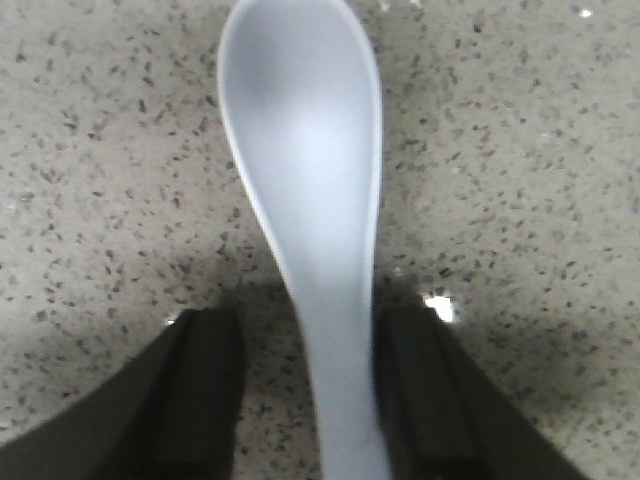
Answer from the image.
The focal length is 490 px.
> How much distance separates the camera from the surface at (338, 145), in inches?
4.5 in.
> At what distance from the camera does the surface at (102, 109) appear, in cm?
13.3 cm.
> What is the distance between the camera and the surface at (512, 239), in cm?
13.3 cm.
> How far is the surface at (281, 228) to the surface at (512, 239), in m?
0.062 m.
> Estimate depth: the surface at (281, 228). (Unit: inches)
4.9 in.
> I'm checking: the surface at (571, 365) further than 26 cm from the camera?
No.
